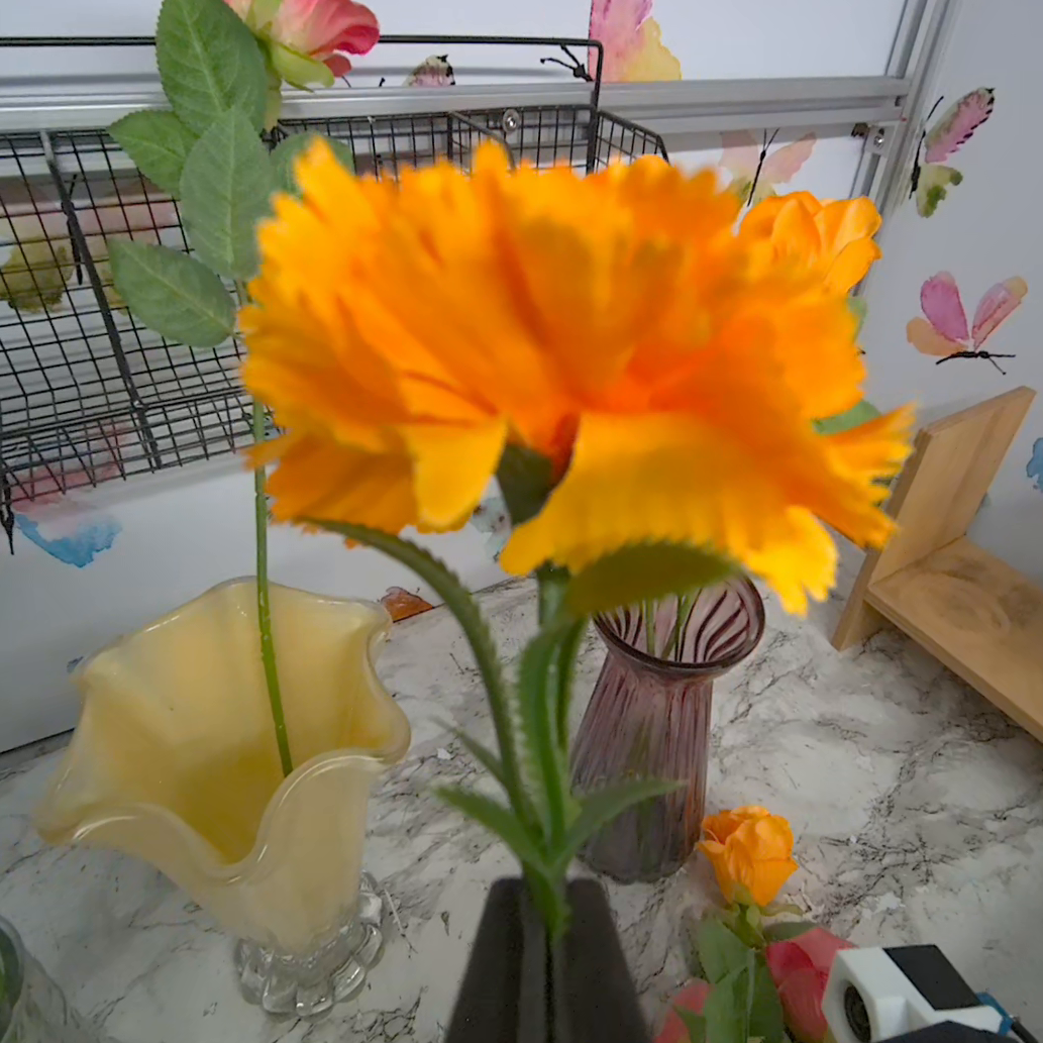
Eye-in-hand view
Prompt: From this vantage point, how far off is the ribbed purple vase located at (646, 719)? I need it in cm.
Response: 38 centimeters.

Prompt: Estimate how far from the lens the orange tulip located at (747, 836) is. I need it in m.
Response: 0.44 meters.

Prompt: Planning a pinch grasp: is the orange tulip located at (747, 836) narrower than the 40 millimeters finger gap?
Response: Nope.

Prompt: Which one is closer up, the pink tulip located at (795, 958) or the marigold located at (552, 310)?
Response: The marigold.

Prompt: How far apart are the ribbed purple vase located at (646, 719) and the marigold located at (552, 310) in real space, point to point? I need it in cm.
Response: 34 centimeters.

